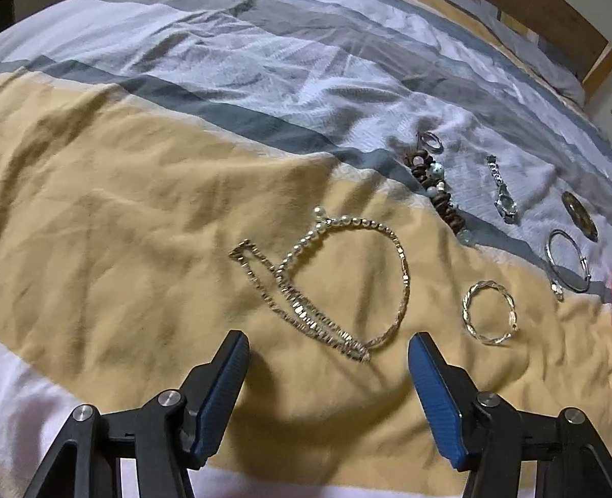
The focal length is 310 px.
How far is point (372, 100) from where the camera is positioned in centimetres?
25.4

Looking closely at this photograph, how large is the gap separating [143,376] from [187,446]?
0.065 meters

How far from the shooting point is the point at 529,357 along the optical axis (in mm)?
152

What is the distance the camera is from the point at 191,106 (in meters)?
0.191

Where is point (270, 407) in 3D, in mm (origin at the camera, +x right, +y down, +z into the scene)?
(-15, 63, 113)

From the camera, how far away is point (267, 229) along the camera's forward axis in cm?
15.8

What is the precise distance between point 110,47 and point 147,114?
0.451 ft

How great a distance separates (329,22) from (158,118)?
332mm

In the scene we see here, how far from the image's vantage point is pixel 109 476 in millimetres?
54

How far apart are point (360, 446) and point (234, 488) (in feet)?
0.192

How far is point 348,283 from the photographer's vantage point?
6.05 inches

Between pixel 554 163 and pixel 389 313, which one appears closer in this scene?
pixel 389 313

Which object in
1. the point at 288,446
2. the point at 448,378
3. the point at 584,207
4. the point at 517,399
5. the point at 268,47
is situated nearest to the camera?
the point at 448,378

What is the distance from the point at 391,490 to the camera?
0.105 m

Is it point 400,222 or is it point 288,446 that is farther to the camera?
point 400,222

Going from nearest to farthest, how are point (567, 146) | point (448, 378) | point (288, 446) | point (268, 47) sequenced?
1. point (448, 378)
2. point (288, 446)
3. point (268, 47)
4. point (567, 146)

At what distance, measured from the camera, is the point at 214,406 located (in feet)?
0.253

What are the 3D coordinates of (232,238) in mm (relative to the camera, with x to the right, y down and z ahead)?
(-36, -5, 152)

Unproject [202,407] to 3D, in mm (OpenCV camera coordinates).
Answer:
(-28, 42, 73)

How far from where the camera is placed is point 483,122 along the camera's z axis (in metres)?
0.322

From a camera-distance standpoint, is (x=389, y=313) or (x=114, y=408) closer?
(x=114, y=408)

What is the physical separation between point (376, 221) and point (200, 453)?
0.490ft

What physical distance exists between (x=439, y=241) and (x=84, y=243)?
0.656 ft
